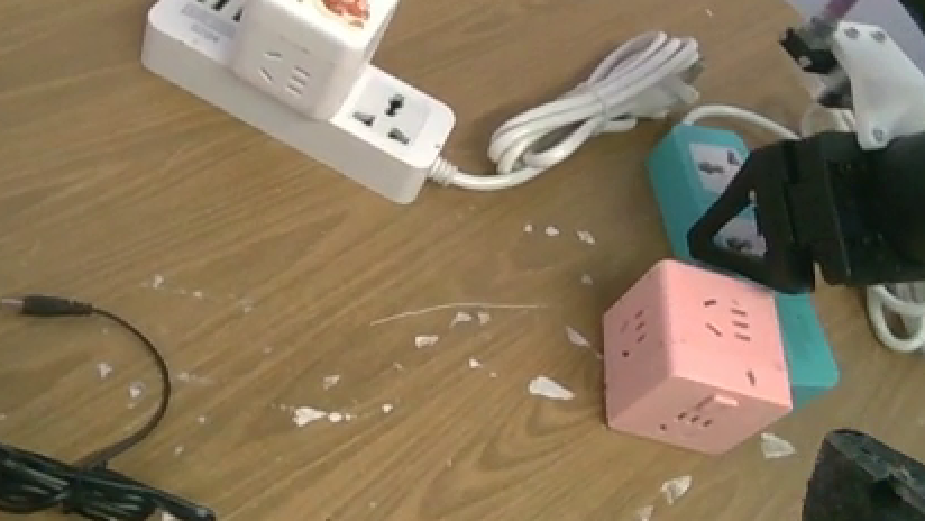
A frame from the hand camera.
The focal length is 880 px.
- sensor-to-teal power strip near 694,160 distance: 48.5 cm
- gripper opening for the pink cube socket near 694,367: 7.7 cm
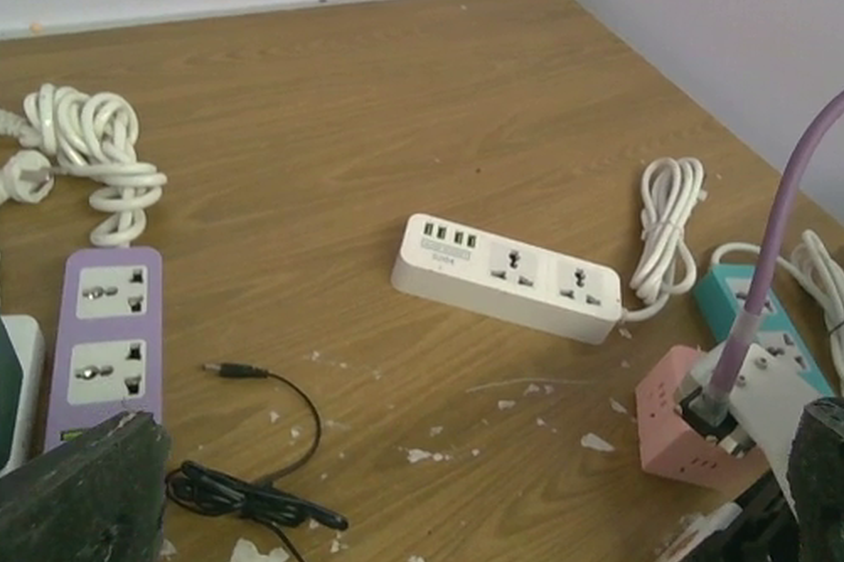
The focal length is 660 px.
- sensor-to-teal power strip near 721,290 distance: 50.7 cm
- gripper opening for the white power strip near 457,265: 5.6 cm
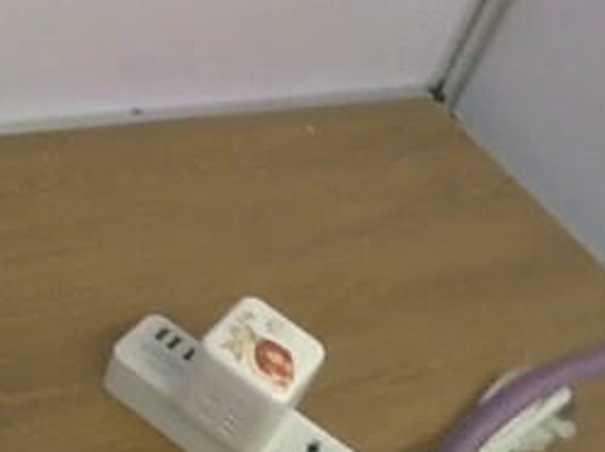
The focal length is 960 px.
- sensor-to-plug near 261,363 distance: 50.5 cm
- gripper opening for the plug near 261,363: 5.8 cm
